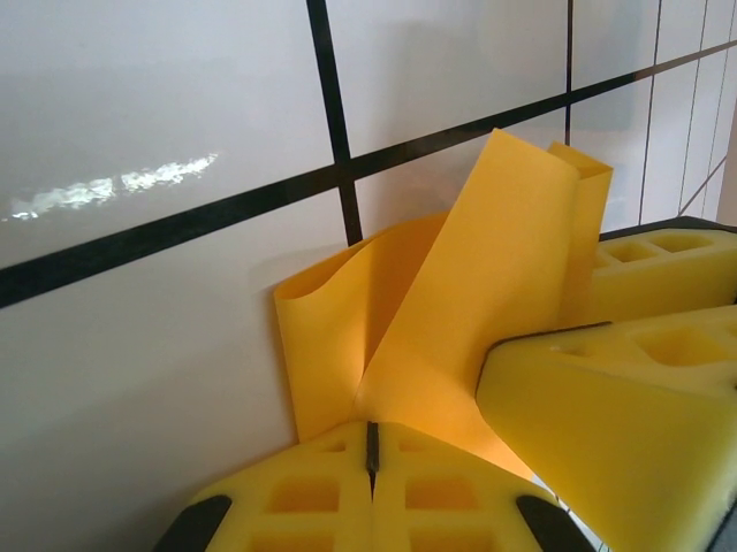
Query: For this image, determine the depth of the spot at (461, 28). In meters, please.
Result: 0.096
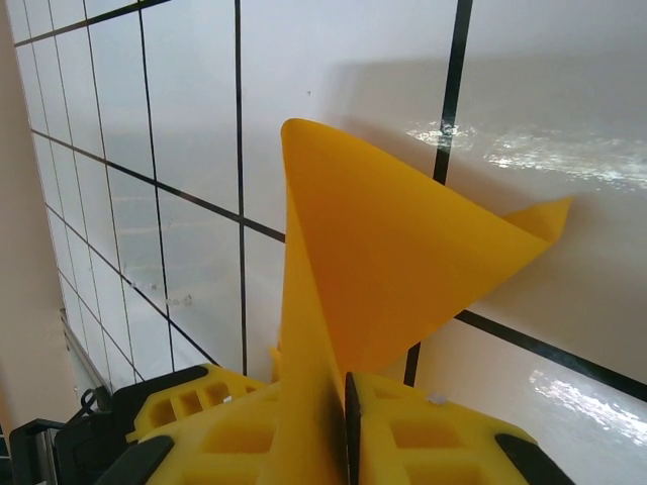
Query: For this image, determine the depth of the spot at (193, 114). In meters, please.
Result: 0.201
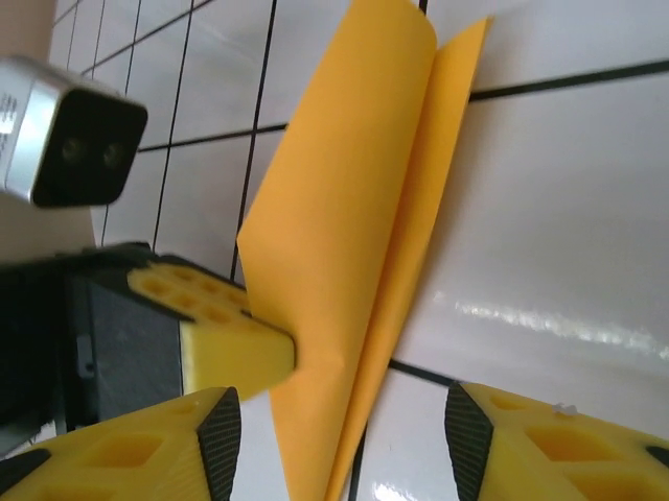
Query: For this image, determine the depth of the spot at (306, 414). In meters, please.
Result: 0.150
